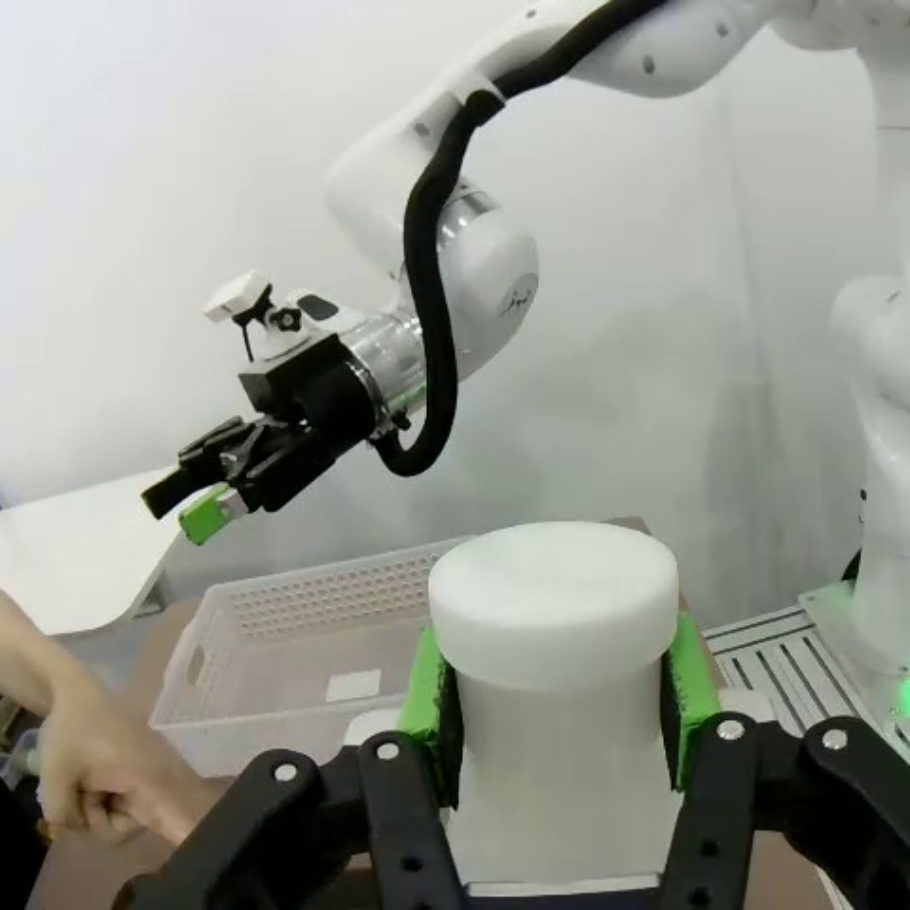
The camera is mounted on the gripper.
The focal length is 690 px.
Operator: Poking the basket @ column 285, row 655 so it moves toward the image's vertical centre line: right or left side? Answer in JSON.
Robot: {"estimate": "left"}
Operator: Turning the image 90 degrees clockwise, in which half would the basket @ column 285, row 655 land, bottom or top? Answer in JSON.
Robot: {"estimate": "top"}
